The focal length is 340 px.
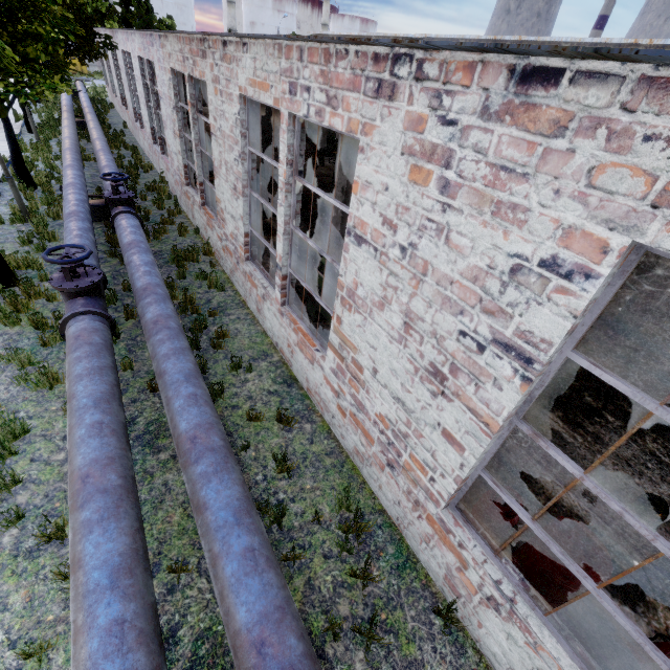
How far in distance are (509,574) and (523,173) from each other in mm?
3604

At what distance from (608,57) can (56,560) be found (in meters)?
6.36

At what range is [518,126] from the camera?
2.14 meters

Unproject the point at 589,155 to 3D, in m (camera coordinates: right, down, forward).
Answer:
(1.42, -1.00, 1.87)

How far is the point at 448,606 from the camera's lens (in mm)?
3904

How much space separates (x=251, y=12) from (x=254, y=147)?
342 feet

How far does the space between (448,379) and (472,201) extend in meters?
1.56

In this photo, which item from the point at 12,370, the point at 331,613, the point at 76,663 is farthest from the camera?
the point at 12,370

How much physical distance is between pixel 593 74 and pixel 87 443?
5128mm

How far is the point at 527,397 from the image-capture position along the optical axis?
266 cm

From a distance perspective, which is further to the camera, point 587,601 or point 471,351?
point 587,601

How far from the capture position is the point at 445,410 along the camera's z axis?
3301 mm

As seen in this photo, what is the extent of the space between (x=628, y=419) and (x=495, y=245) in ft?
22.4

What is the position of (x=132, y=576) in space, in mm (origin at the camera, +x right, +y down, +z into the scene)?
(-1707, 2033, 2822)

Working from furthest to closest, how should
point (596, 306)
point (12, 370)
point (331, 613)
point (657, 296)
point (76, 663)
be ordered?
point (657, 296), point (12, 370), point (331, 613), point (76, 663), point (596, 306)

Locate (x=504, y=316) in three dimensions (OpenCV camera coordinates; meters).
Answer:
(1.28, -0.14, 2.54)

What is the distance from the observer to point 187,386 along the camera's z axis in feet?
14.4

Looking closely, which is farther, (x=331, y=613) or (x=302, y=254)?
(x=302, y=254)

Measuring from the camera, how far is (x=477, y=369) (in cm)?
285

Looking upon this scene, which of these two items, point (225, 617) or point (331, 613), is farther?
point (331, 613)

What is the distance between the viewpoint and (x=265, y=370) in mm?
6621

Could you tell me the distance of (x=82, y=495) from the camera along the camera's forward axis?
3227 mm

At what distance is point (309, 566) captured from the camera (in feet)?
13.5
